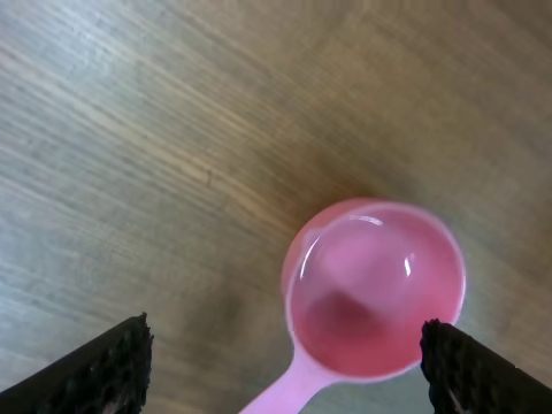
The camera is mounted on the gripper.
Am I right that the point at [278, 319] is closer to the camera than the point at [158, 133], or not? Return JSON.
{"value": false}
Am I right that the point at [520, 314] is closer to the camera than the point at [235, 35], or not? Return JSON.
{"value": false}
What distance separates the point at [47, 292] from the camera (centimetres)? Return JSON.
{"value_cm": 15.8}
Estimate how far from the lens the point at [207, 369] is. (in centimetres) Return JSON.
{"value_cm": 17.4}
